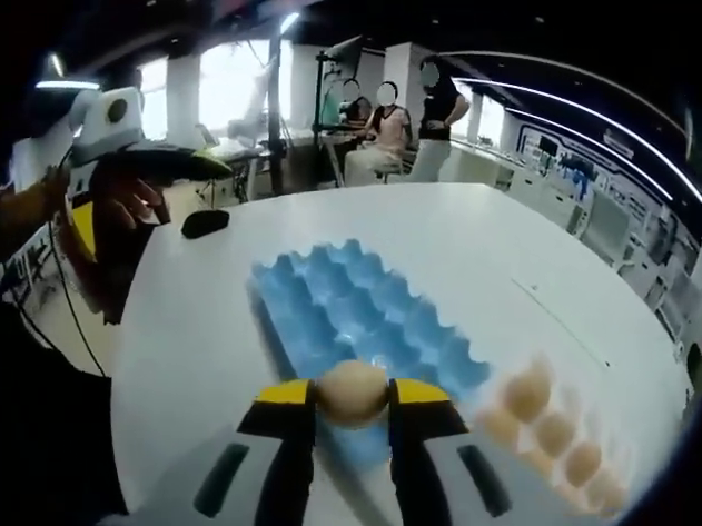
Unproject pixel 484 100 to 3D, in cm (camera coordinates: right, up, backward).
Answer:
(348.5, 431.3, -429.9)

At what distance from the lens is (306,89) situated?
3.397 meters

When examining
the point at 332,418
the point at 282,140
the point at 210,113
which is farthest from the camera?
the point at 210,113

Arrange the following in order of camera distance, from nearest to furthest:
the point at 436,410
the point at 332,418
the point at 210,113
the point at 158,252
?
the point at 436,410, the point at 332,418, the point at 158,252, the point at 210,113

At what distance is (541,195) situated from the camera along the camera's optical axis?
1747mm

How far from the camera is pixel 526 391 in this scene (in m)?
0.124

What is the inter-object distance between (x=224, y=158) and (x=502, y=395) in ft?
2.050

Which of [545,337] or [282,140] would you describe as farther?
[282,140]

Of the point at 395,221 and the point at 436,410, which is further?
the point at 395,221

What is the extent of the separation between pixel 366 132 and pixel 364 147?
0.200 meters

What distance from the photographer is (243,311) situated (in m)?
0.241

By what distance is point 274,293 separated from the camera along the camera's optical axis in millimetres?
231

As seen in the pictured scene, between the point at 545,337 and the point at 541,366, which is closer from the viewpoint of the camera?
the point at 541,366

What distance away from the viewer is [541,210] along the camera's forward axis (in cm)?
178.8

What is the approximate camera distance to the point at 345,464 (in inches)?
4.91

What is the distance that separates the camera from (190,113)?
2.680 meters

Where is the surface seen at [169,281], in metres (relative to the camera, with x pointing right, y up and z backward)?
(-0.265, -0.025, -0.266)

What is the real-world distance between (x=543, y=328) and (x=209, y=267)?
488 mm

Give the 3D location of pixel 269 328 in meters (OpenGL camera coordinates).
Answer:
(-0.084, -0.068, -0.227)

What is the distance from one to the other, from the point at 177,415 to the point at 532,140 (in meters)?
7.465

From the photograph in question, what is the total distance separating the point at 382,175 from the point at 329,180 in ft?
1.669

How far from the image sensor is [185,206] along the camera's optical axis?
2.295 meters

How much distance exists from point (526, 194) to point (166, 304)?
281.3cm
